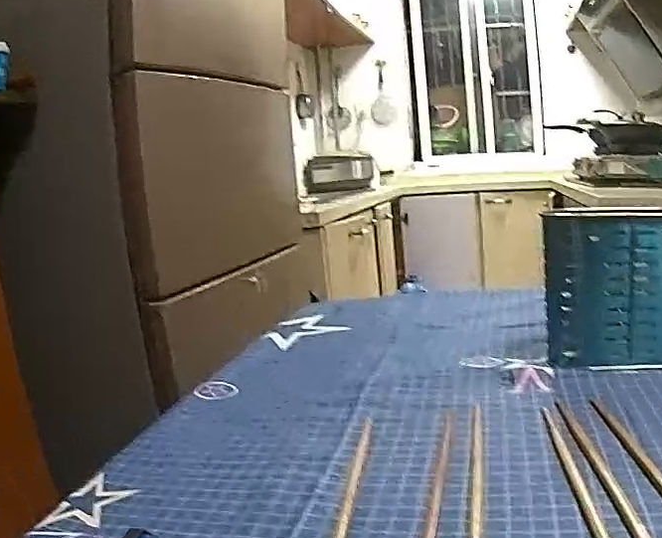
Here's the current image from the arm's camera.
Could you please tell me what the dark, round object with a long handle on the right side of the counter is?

It appears to be a frying pan with a lid, sitting on the stove.

How much distance separates the camera from the spot at [551, 231] in metres? Reply in plain English.

As far as I can tell, the spot at [551, 231] is 0.509 m from the camera.

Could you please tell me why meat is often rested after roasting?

Resting lets the juices redistribute through the meat, so it stays moister when sliced.

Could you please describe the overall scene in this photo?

This is a home kitchen seen from across a table covered with a blue checked cloth decorated with white stars. Several thin wooden sticks and a teal container are on the table, with a large brownish-grey fridge to the left. Behind them are light wooden cabinets, a window and a dark pan on a stove.

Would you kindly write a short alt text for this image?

A kitchen viewed over a blue star-patterned tablecloth, with wooden sticks and a teal container on it.

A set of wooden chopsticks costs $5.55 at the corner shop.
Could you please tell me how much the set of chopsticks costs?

The set of chopsticks costs $5.55.

